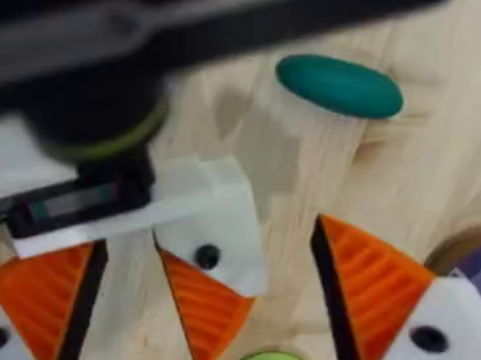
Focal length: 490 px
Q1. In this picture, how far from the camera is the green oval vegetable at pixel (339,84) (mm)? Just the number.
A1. 316

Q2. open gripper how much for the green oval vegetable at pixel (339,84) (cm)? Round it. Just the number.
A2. 3

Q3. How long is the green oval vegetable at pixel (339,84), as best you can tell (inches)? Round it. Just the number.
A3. 3

